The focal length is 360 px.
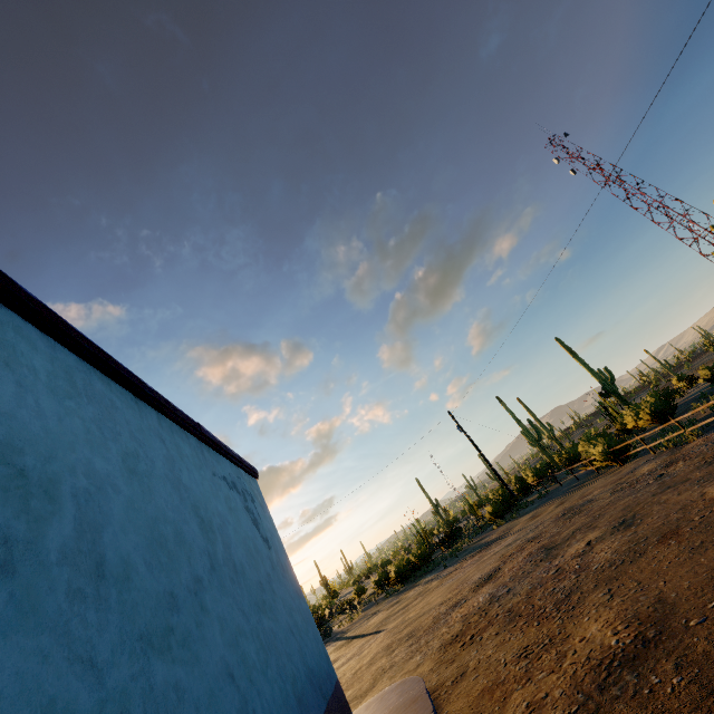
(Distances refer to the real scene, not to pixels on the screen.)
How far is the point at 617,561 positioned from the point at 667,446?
35.2 feet

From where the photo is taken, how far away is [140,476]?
3.42m

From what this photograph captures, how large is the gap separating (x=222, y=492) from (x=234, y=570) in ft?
4.36

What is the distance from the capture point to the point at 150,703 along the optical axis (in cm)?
219

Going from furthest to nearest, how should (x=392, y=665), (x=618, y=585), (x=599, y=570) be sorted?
(x=392, y=665)
(x=599, y=570)
(x=618, y=585)

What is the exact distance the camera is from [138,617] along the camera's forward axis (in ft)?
8.08

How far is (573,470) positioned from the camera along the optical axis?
27.1 meters

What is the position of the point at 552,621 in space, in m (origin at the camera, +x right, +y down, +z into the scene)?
(2.95, 3.99, 5.37)

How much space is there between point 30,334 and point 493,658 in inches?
285

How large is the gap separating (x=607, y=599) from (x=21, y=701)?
619 centimetres

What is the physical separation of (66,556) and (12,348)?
155 cm

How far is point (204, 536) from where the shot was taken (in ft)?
13.5

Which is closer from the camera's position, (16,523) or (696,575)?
(16,523)

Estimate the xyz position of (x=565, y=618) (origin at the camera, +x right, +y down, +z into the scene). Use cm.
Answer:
(302, 380, 518)

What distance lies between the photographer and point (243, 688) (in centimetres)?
328

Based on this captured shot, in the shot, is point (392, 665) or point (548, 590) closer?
point (548, 590)

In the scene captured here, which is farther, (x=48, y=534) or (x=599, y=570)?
(x=599, y=570)

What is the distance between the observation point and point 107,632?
215 cm

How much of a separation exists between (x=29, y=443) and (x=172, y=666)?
6.04 ft

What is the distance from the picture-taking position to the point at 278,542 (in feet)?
23.9

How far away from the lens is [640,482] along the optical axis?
430 inches

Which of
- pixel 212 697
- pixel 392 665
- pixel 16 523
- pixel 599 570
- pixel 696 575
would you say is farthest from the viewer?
pixel 392 665

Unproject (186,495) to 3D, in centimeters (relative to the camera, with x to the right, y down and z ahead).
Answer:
(-201, 164, 421)
